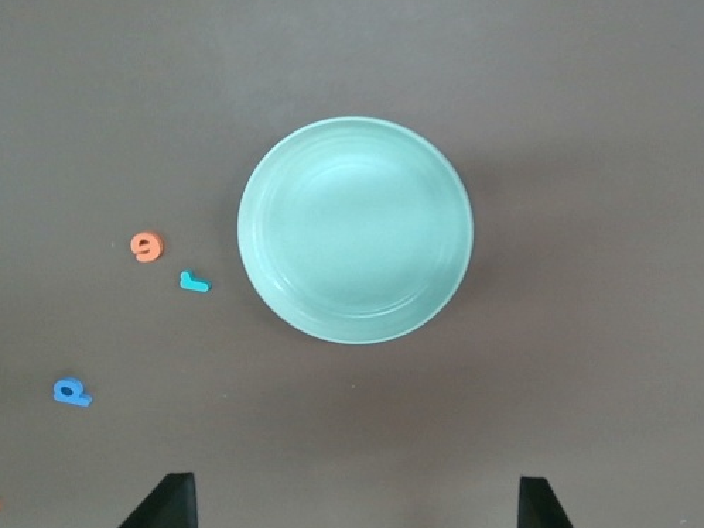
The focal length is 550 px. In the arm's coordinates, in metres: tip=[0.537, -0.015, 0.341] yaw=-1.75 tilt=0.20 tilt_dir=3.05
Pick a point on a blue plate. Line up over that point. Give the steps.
Blue plate: at (356, 226)
Where the gripper would land: (376, 241)
Error right in the picture ~ -0.017 m
Error up in the picture ~ 0.013 m
Picture right, in the arm's axes = (cos(yaw), sin(yaw)) = (cos(-1.75), sin(-1.75)) = (-0.178, -0.984)
Picture up, in the arm's axes = (-sin(yaw), cos(yaw)) = (0.984, -0.178)
Move = error right * picture right + error up * picture up = -0.017 * (-0.178, -0.984) + 0.013 * (0.984, -0.178) = (0.016, 0.014) m
Target = tip + move = (0.537, -0.015) + (0.016, 0.014) = (0.553, -0.001) m
Length of the move = sqrt(0.016**2 + 0.014**2) = 0.021 m
Already lined up (within 0.02 m)? 0.021 >= 0.02, so no
